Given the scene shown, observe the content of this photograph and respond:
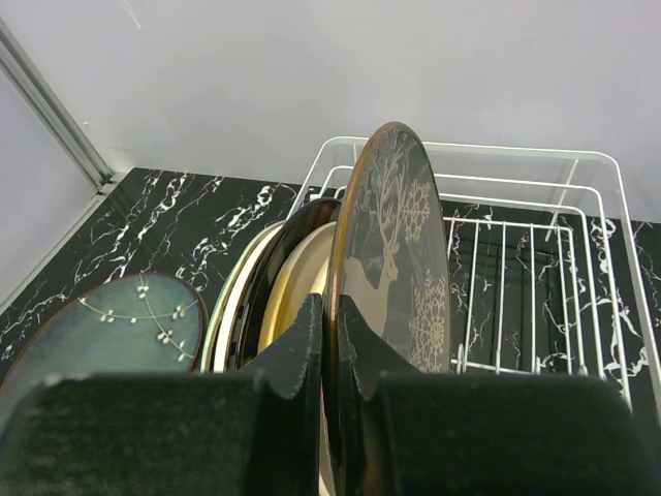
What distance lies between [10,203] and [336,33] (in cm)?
54.5

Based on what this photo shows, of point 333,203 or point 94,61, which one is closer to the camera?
point 333,203

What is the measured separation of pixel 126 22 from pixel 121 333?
1.202 ft

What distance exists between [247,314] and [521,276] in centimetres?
35.0

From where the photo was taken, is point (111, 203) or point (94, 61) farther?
point (111, 203)

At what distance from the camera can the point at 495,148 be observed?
45.0 cm

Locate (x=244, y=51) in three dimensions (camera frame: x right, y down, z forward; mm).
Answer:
(-104, -233, 465)

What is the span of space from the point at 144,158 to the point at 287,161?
0.271 meters

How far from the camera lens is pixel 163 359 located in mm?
399

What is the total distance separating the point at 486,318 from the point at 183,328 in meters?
0.319

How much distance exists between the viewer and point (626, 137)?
0.416 m

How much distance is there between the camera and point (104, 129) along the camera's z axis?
649 millimetres

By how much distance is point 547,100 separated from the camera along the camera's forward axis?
1.344 ft

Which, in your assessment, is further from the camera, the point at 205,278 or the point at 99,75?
the point at 99,75

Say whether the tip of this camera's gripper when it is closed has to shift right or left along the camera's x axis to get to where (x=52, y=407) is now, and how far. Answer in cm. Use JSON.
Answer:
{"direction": "left", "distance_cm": 2.1}

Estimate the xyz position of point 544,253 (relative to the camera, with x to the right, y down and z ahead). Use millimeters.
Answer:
(248, 1, 474)

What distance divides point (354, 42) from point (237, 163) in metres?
0.277

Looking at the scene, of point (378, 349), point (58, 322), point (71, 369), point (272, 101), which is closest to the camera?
point (378, 349)

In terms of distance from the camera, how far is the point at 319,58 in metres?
0.445

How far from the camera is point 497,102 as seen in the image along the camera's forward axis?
16.80 inches

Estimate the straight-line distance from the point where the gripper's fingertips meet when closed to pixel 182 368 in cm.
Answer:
28.2

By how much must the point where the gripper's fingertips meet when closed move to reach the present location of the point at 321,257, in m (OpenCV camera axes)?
(-0.006, -0.016, 0.112)

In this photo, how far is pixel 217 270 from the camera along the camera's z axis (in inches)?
20.80

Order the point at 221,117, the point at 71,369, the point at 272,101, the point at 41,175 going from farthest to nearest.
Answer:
1. the point at 41,175
2. the point at 221,117
3. the point at 272,101
4. the point at 71,369

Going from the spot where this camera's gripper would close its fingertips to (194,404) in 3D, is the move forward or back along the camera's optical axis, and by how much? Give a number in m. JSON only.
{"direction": "back", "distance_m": 0.116}

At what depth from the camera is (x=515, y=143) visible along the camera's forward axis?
1.499 ft

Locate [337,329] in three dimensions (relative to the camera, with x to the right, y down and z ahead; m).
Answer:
(0.001, 0.021, 0.113)
